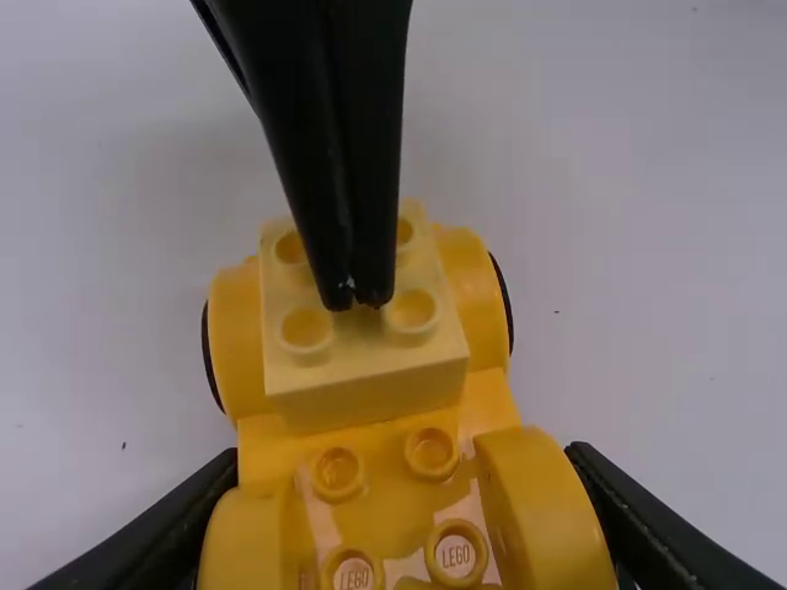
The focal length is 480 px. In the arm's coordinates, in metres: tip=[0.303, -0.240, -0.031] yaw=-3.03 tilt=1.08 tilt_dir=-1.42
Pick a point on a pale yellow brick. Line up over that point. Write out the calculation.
Pale yellow brick: pixel (369, 391)
Spot straight below the gripper: (406, 473)
Gap right in the picture ≈ -0.004 m
Gap up in the picture ≈ 0.007 m
Picture right, in the arm's axes = (cos(yaw), sin(yaw)) = (cos(-3.03), sin(-3.03)) = (-0.994, -0.111)
Picture up, in the arm's axes = (-sin(yaw), cos(yaw)) = (0.111, -0.994)
Move = gap right × picture right + gap up × picture up = -0.004 × (-0.994, -0.111) + 0.007 × (0.111, -0.994) = (0.005, -0.007) m
New position = tip + move = (0.303, -0.240) + (0.005, -0.007) = (0.308, -0.247) m
Distance to move = √(0.005² + (-0.007)²) = 0.009 m
Lined up before moving (within 0.02 m)? 0.009 < 0.02, so yes
